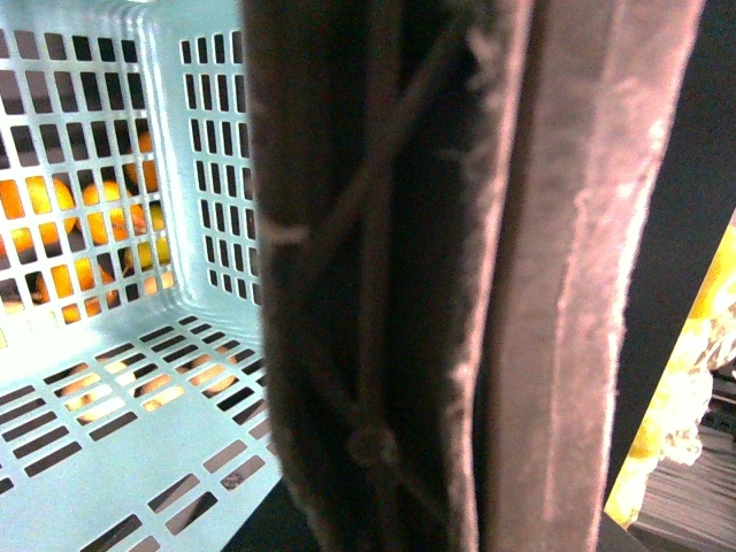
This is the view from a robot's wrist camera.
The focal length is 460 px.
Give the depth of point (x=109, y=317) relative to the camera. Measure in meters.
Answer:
approximately 0.315 m
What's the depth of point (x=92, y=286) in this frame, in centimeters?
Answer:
approximately 30.3 cm
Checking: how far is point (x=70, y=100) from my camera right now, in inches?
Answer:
approximately 10.6 in
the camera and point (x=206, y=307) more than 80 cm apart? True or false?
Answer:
false
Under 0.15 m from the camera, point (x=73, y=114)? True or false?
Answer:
false
